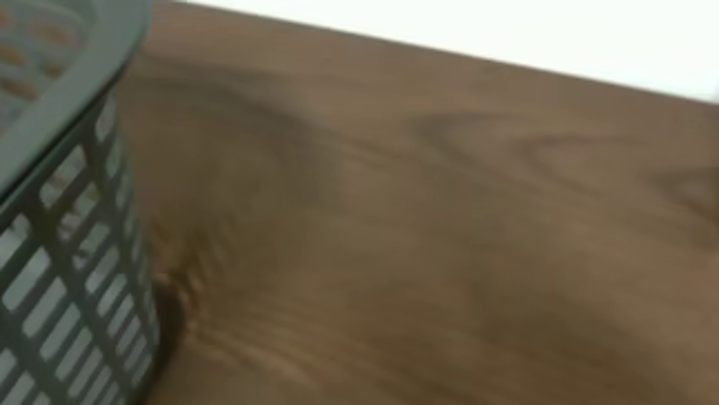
Which lies at a shorter distance from the camera: the point at [281, 232] or the point at [1, 92]?
Answer: point at [1, 92]
Tell me the distance from the viewpoint to the point at [611, 152]. In cm, please. Number only.
Answer: 60.9
Checking: how far is the point at [330, 192] from my camera right now, in cm? Number only.
Answer: 58.3
Depth reading at the point at [633, 250], in cm? Number only.
Answer: 54.7
